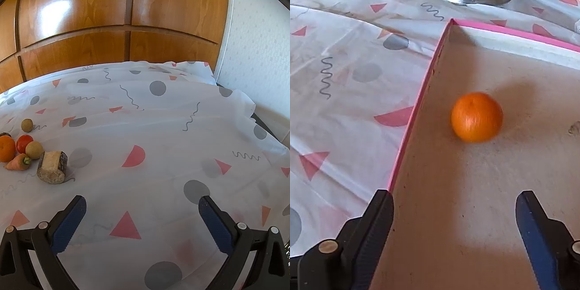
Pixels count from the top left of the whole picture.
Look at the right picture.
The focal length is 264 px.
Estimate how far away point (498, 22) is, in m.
0.349
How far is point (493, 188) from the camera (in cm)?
18.3
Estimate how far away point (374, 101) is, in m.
0.230
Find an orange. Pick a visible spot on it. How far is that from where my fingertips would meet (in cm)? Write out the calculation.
Where the fingertips would meet: at (453, 193), depth: about 13.1 cm
Orange: at (476, 117), depth: about 18.7 cm
Forward = object depth - fingertip depth = 18.7 - 13.1 = 5.6 cm
Right of the fingertips: about 1.7 cm
Down from the fingertips: about -4.0 cm
Total distance = sqrt(forward^2 + right^2 + down^2) = sqrt(5.6^2 + 1.7^2 + (-4.0)^2) = 7.1 cm
